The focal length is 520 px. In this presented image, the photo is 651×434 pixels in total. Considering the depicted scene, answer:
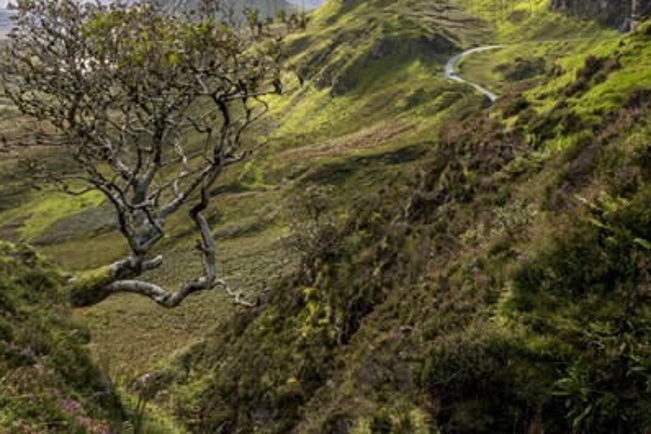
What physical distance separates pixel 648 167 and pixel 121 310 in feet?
199

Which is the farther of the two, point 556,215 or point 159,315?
point 159,315

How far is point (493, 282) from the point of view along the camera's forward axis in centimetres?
1239

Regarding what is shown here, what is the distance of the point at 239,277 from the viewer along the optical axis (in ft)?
217

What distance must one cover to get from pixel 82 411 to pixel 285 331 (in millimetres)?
21492

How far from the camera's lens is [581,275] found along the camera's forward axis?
1038cm

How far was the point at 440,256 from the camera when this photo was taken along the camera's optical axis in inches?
719

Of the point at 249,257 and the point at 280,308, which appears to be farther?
the point at 249,257

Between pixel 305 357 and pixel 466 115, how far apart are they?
1631 cm

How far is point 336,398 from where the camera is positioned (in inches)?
645

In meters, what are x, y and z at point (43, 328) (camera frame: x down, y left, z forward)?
(2.42, 6.13, 10.96)

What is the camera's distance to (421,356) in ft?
36.9

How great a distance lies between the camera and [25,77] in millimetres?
14942

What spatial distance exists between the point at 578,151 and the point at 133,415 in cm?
1314

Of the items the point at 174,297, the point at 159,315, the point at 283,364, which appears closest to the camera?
the point at 174,297

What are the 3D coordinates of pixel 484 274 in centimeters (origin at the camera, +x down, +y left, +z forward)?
(133, -374, 1298)

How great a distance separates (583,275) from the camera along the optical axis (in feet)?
34.0

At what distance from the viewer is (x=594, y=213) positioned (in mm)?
11142

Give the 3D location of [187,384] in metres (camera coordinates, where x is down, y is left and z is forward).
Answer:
(10.56, 8.84, 33.18)

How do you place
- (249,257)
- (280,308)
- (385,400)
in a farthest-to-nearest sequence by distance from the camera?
(249,257) → (280,308) → (385,400)

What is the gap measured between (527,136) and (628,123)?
6317 mm

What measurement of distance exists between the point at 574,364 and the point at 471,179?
43.1 feet
